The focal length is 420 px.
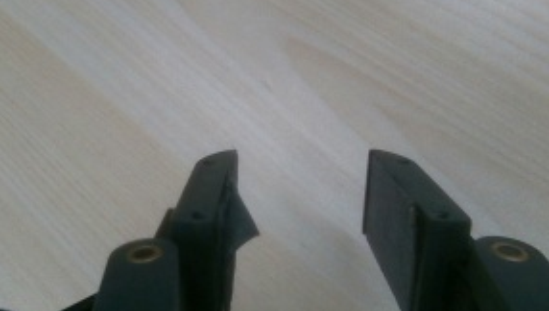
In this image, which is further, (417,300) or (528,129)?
(528,129)

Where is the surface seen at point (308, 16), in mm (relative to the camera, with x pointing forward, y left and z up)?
(173, -14, 58)

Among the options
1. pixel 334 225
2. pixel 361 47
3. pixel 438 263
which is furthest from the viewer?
pixel 361 47

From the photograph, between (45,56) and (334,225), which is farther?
(45,56)

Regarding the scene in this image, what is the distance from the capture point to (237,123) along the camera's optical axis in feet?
0.53

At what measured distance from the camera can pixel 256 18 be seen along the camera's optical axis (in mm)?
176

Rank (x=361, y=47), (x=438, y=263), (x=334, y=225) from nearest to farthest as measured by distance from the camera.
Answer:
(x=438, y=263) → (x=334, y=225) → (x=361, y=47)

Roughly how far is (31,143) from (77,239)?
4.8cm

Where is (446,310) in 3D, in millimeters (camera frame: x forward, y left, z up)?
(75, -30, -27)

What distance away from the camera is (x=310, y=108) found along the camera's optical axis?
15.9 cm

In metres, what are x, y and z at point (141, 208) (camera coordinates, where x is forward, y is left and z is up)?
(0.154, 0.050, -0.020)

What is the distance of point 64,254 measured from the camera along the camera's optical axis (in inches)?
5.96

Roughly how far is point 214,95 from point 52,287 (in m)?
0.09

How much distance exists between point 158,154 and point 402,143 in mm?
91

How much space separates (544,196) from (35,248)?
180 millimetres

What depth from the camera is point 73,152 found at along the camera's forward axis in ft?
0.54

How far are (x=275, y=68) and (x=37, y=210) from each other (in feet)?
0.35

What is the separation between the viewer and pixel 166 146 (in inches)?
6.34

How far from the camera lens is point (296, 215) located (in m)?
0.15

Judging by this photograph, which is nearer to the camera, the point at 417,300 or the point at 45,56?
the point at 417,300

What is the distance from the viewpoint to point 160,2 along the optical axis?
185mm

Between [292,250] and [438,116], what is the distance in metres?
0.07

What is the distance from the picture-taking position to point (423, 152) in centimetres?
14.8
